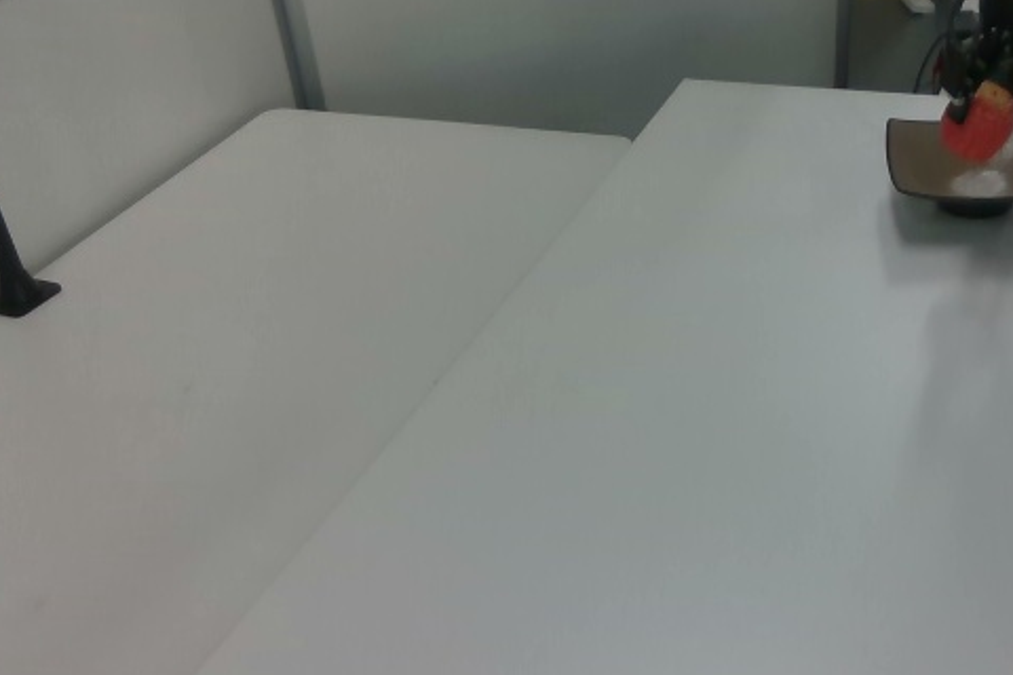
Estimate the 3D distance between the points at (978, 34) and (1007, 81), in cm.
10.7
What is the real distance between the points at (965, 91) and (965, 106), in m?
0.022
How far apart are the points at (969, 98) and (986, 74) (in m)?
0.032
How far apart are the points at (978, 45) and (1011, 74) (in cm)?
10.1
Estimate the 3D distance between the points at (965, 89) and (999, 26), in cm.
8.0
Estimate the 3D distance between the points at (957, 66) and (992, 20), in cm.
5.5
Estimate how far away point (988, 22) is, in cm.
128.7
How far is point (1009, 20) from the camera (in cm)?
127.0
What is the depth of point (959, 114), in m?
1.374
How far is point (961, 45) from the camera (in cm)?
130.1
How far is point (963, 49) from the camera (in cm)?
129.5
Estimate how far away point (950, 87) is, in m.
1.338
